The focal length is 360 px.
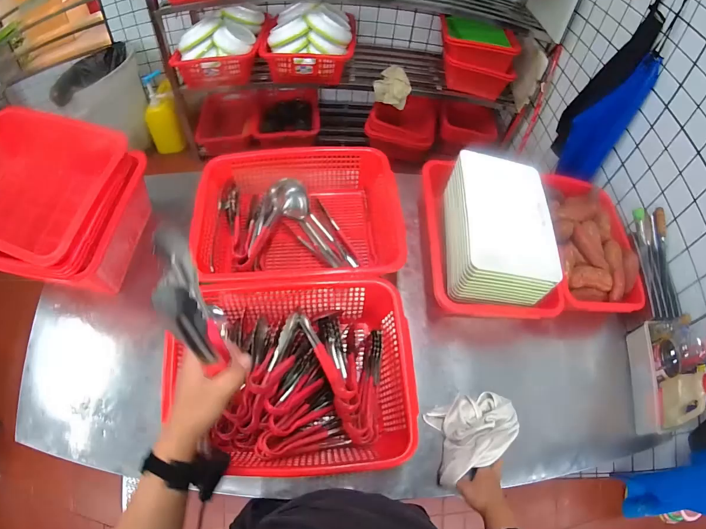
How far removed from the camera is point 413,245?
86.9 centimetres

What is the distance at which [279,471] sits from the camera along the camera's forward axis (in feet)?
1.64

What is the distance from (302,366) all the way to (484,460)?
0.39 meters

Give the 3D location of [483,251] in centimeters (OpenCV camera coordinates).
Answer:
(23.9, -2.6, 63.1)

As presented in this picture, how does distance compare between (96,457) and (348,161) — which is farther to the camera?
(348,161)

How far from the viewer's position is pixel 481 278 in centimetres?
63.0

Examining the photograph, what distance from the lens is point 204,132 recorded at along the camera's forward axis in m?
2.06

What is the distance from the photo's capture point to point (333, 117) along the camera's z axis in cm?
238.3

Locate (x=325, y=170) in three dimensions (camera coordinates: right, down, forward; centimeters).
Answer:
(-6.9, -24.1, 89.9)

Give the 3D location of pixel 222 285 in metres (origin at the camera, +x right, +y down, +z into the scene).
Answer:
(-0.252, 0.039, 0.665)

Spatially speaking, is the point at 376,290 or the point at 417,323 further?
the point at 417,323

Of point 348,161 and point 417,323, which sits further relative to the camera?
point 348,161

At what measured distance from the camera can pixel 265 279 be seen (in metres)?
0.68

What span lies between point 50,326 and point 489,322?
1.11 m

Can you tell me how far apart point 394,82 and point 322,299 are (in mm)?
1346

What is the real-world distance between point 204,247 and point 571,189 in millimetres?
1022

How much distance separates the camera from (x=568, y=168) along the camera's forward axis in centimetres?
132.5

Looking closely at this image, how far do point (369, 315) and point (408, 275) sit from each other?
16.1cm

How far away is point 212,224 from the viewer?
738mm

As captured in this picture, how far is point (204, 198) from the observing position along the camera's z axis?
29.53 inches

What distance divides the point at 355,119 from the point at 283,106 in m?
0.54
